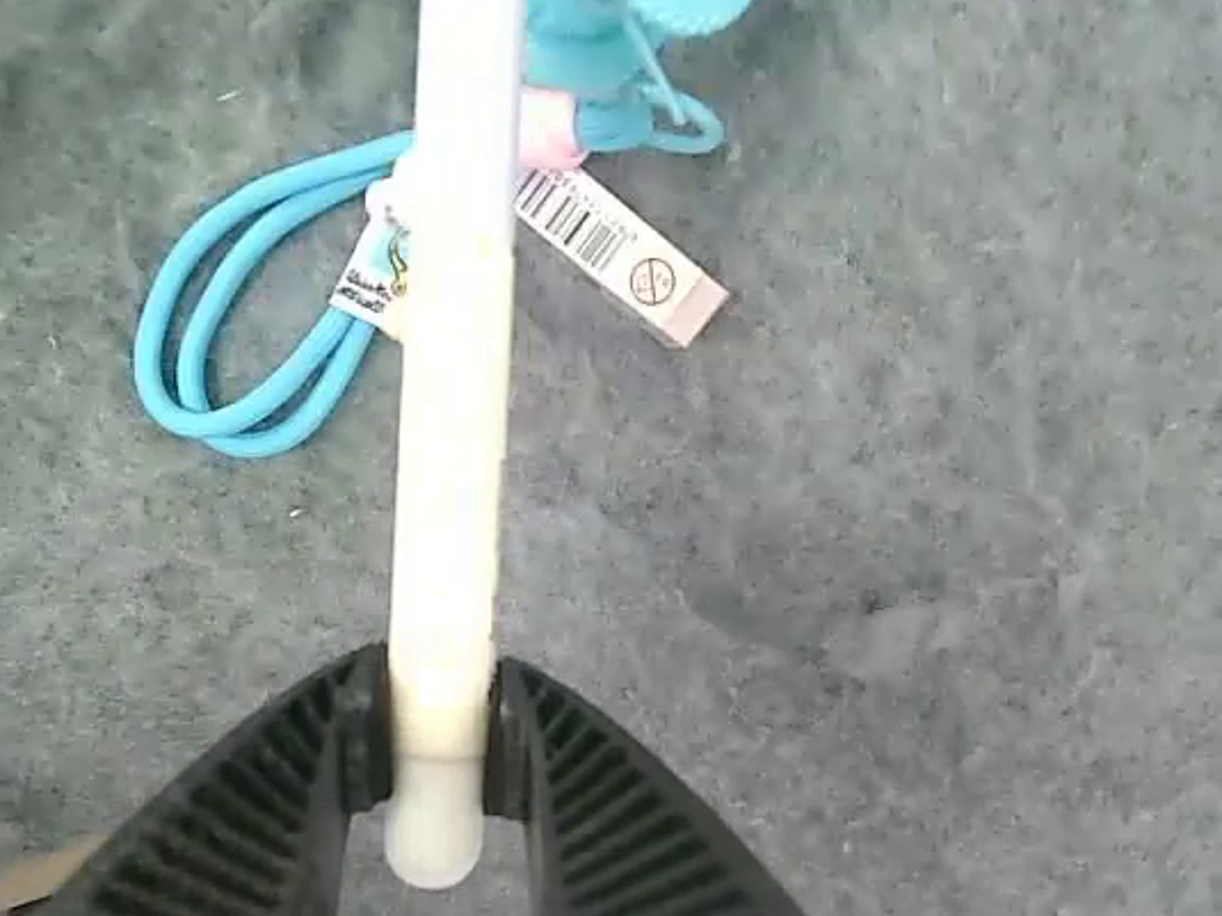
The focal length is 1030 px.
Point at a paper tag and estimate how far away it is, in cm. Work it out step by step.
Pixel: (565, 204)
Edges: (591, 276), (641, 219)
Size in the image = sqrt((641 - 591)^2 + (276 - 219)^2) = 76 px
Actual size ≈ 1.6 cm
Distance from the camera = focal length * actual size / size in the image = 1030 * 1.6 / 76 = 21.7 cm
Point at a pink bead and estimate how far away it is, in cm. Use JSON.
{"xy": [549, 110], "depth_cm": 20.2}
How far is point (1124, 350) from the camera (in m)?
0.258
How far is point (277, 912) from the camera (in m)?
0.089
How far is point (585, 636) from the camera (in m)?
0.248
